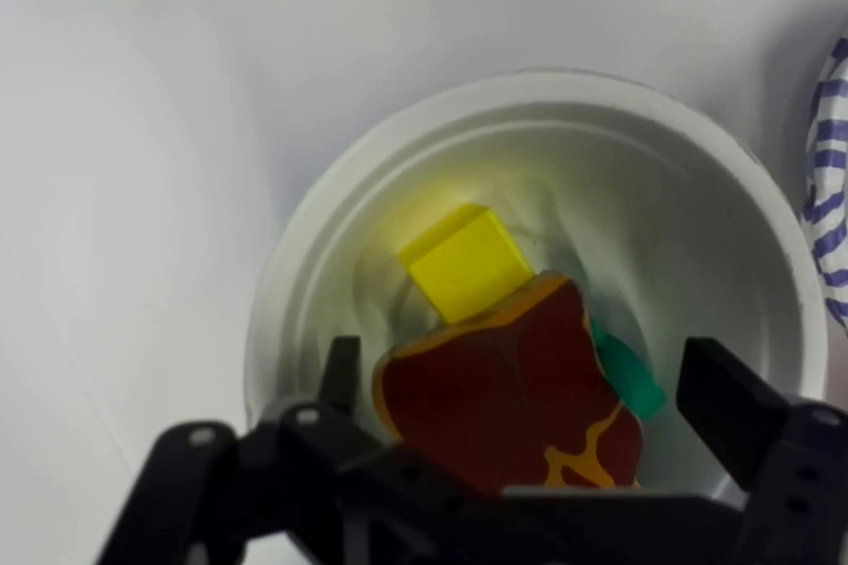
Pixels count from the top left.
Q1. Cutting away the image from the top down, is the yellow block at (467, 262) gone before the steak?
1) no
2) yes
A1. 2

Q2. Which side of the photo, bottom or top, should a crop start from so that the steak disappears before the yellow block at (467, 262)?
1) bottom
2) top
A2. 1

